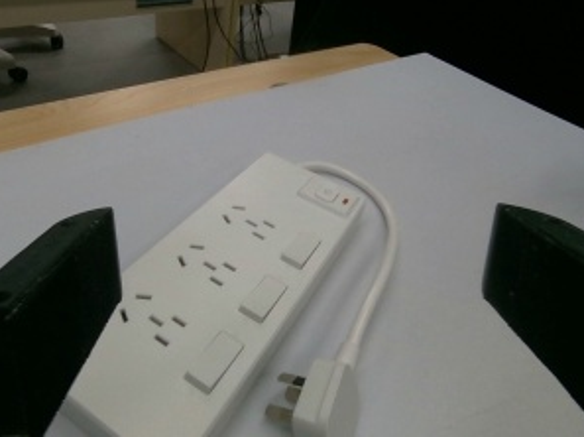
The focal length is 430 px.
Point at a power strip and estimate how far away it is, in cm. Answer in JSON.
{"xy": [219, 284], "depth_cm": 22.9}
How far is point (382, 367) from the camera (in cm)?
23.2
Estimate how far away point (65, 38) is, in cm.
192.6
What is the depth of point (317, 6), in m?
1.309
